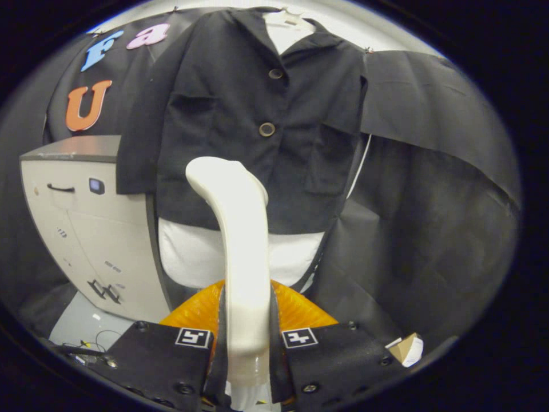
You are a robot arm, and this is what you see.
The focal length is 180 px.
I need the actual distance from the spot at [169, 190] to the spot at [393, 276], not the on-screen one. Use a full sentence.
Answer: The segment joining the spot at [169, 190] and the spot at [393, 276] has a length of 92.0 cm.
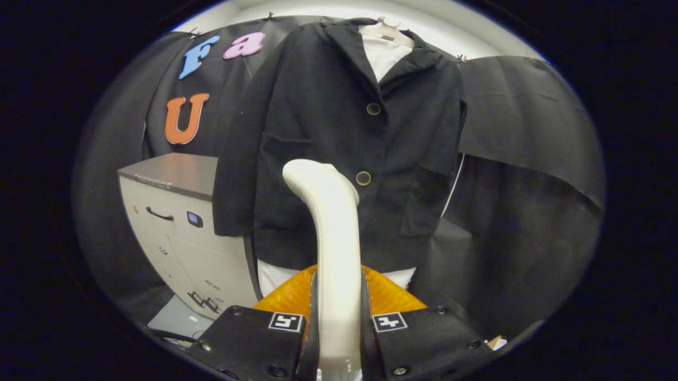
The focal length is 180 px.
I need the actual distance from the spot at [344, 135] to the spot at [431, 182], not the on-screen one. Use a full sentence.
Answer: The segment joining the spot at [344, 135] and the spot at [431, 182] has a length of 17.6 cm.
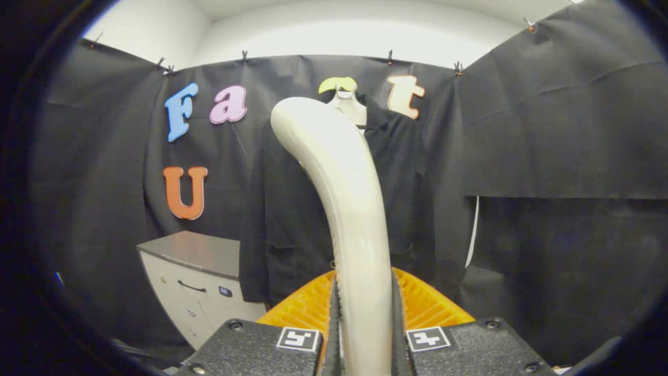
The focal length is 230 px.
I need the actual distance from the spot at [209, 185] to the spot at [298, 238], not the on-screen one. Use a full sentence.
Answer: The segment joining the spot at [209, 185] and the spot at [298, 238] has a length of 74.8 cm.
